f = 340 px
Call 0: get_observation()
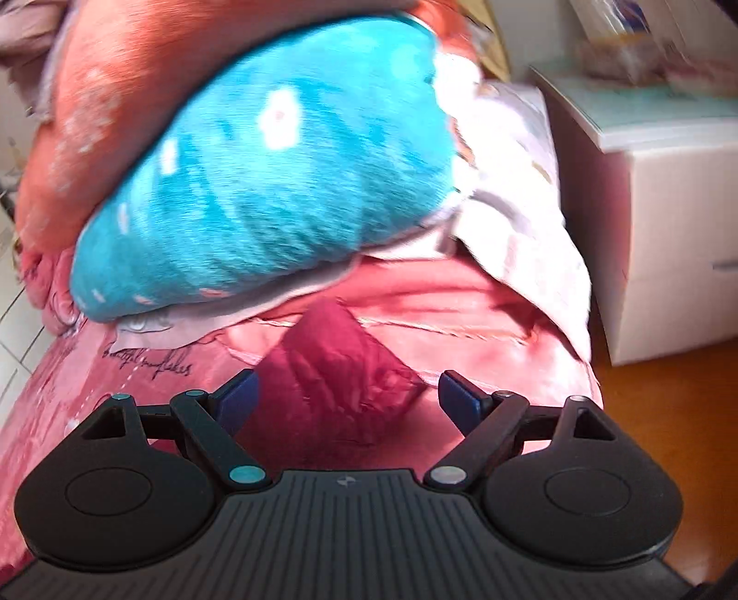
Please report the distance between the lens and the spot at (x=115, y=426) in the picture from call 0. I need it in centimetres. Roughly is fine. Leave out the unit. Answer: 7
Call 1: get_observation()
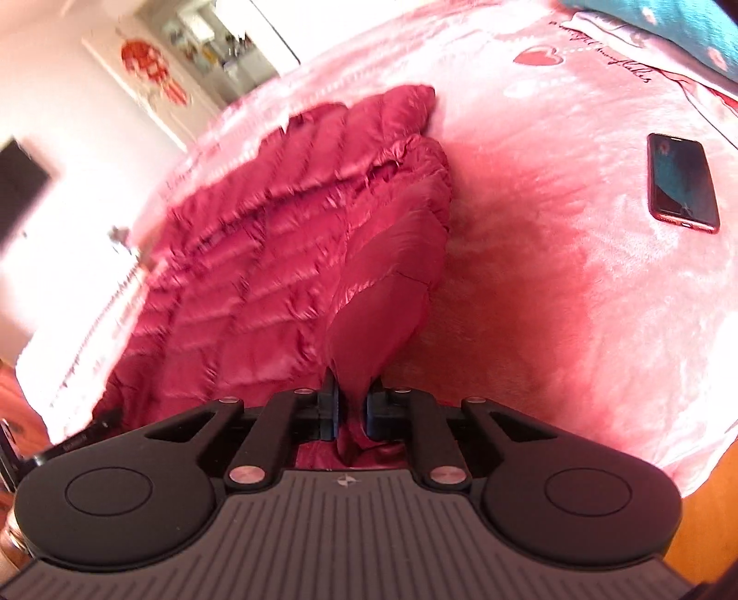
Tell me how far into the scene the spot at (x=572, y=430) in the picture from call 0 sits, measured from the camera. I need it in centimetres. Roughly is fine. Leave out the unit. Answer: 7
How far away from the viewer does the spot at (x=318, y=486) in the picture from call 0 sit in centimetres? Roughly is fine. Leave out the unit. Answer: 6
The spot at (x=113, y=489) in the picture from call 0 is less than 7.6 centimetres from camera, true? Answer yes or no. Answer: Yes
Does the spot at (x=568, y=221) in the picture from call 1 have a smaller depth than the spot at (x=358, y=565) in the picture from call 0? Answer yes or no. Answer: No
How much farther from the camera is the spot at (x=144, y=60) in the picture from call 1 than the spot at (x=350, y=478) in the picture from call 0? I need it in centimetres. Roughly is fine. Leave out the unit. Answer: 174
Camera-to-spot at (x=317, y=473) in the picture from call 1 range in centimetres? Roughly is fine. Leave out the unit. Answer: 6
